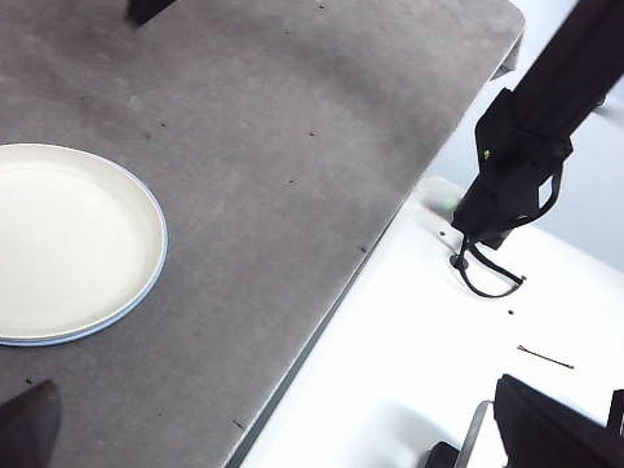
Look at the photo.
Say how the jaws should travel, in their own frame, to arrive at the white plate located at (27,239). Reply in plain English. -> The TCP reaches the white plate located at (27,239) after a tool-frame translation of 21.6 centimetres to the left, 9.5 centimetres down and 37.0 centimetres forward.
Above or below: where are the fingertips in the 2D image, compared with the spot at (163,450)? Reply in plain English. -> The fingertips appear above the spot at (163,450) in the 2D image.
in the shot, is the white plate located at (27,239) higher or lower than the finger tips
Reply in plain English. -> The white plate located at (27,239) is higher in the shot.
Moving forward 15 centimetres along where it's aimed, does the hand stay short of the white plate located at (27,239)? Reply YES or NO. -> YES.
